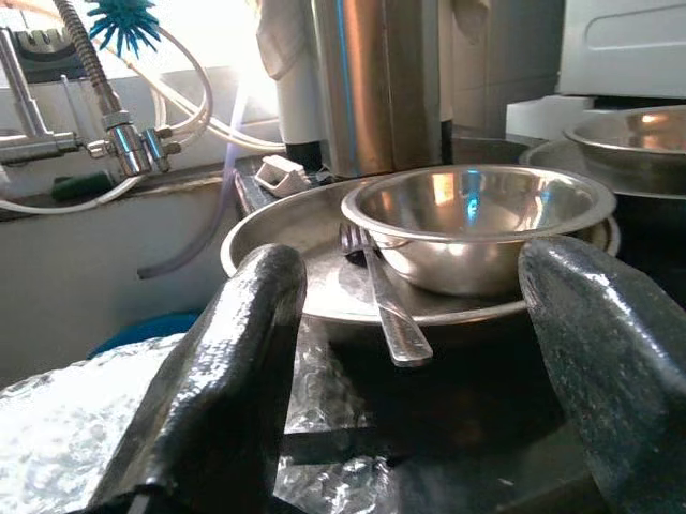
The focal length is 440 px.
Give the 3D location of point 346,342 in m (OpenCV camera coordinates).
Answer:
(0.002, 0.035, 0.162)

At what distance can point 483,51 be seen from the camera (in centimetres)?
64.8

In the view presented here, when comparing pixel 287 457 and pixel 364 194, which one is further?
pixel 364 194

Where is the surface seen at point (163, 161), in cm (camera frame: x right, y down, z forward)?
(-16.0, -8.0, 38.3)

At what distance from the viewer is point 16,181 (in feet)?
1.65

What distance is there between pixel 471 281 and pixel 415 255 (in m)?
0.03

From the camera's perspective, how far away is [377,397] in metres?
0.15

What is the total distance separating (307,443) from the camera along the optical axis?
0.12 m

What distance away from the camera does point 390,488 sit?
0.12 meters

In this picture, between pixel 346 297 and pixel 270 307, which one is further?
pixel 346 297

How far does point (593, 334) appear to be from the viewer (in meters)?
0.07

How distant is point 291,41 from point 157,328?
0.39 m

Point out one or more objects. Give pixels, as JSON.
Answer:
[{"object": "fork", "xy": [379, 293]}]

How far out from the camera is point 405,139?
0.39 m

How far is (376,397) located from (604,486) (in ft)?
0.27

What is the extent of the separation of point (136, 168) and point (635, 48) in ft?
1.64

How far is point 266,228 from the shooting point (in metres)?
0.26

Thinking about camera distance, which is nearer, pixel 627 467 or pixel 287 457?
pixel 627 467
